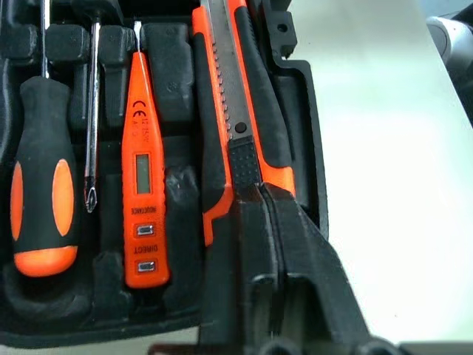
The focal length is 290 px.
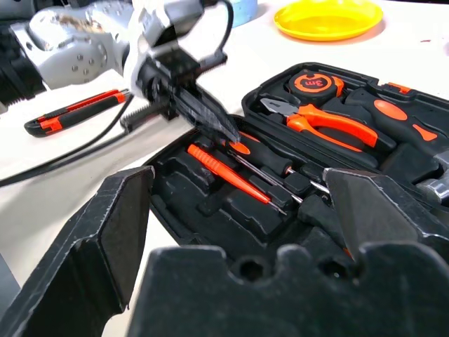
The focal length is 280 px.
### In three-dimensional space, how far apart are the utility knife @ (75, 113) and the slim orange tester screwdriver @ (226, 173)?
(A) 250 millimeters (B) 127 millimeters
(A)

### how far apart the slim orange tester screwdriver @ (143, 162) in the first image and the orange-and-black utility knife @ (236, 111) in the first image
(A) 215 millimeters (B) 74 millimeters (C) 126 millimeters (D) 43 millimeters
(D)

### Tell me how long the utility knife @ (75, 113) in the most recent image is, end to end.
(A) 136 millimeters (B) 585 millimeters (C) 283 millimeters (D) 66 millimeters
(A)

